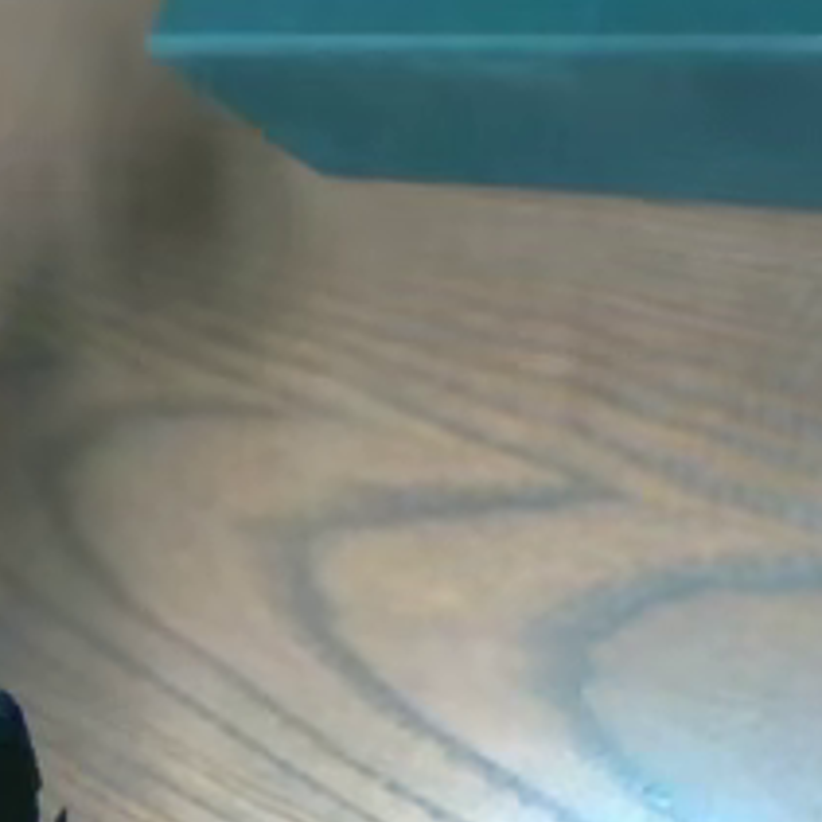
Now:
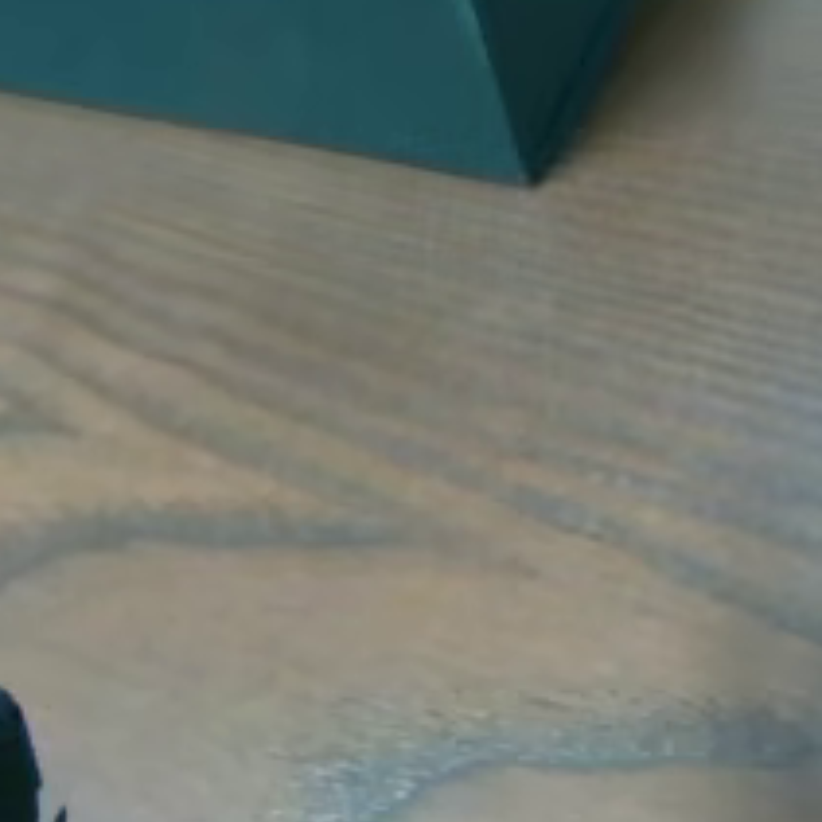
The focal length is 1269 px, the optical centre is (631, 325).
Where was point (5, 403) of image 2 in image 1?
[563, 477]
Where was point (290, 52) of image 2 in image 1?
[729, 157]
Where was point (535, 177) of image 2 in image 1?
out of view
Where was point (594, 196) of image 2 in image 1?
out of view
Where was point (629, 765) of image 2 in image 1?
out of view
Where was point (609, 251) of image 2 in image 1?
out of view
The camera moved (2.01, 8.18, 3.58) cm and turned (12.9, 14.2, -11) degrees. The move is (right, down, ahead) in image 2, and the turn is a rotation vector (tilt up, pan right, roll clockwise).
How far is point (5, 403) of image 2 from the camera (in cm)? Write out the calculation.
Match in image 1: (563, 477)
Lens distortion: small
Corrected for the turn = (563, 477) rotated by (-12.9, -14.2, 11) degrees = (163, 745)
Parallax in y = 745 - 403 = 342 px
Pixels from centre = 745 - 325 = 420 px
Depth = (focal length × move down - pixels from centre × move ahead) / parallax = (1269 × 8.18 - 420 × 3.58) / 342 = (10380.42 - 1503.6) / 342 = 8876.82 / 342 = 26.0 cm
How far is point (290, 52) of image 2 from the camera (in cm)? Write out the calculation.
Match in image 1: (729, 157)
Lens distortion: small
Corrected for the turn = (729, 157) rotated by (-12.9, -14.2, 11) degrees = (416, 435)
Parallax in y = 435 - 52 = 383 px
Pixels from centre = 435 - 325 = 110 px
Depth = (focal length × move down - pixels from centre × move ahead) / parallax = (1269 × 8.18 - 110 × 3.58) / 383 = (10380.42 - 393.8) / 383 = 9986.62 / 383 = 26.1 cm
